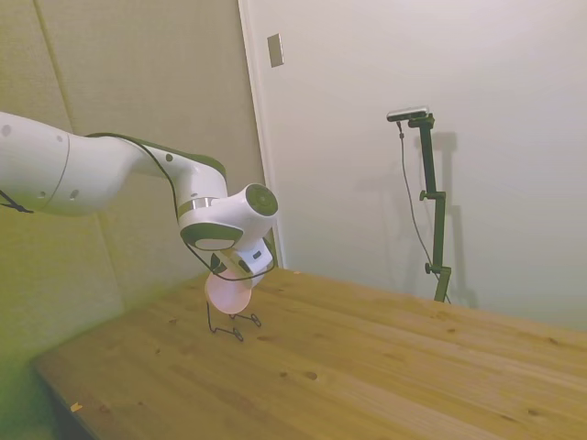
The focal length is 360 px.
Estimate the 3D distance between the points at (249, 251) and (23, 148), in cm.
42.3
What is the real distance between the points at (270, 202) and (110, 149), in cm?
26.9
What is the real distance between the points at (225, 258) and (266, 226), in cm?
18.9
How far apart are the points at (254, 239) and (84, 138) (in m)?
0.330
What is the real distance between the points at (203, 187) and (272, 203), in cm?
12.8
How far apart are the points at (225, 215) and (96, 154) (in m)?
0.222
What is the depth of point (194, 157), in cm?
66.6
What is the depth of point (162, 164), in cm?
61.6
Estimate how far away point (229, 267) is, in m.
0.815
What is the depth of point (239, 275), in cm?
80.5
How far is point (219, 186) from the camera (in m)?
0.666
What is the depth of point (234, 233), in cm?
64.3
